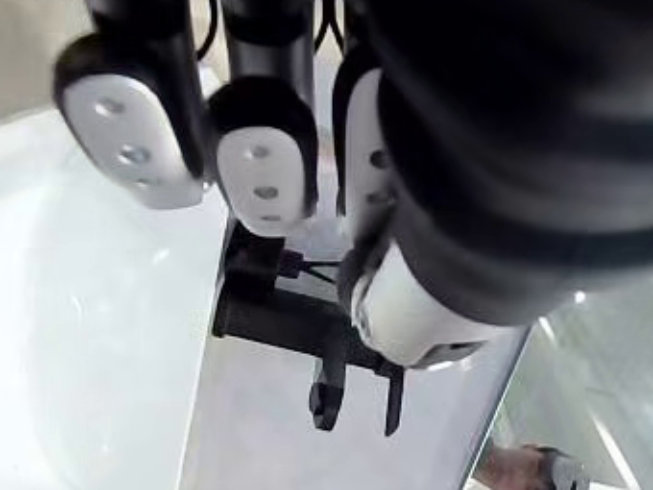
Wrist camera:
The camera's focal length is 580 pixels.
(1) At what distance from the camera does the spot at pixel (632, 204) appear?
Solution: 66mm
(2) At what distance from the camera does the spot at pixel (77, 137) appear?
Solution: 100mm
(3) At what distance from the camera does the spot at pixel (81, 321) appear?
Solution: 415mm
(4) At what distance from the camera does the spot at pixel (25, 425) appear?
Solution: 402mm
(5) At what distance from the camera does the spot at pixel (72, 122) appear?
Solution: 95mm
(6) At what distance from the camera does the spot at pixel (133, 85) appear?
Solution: 89mm
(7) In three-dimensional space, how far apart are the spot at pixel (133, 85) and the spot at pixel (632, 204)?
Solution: 70mm
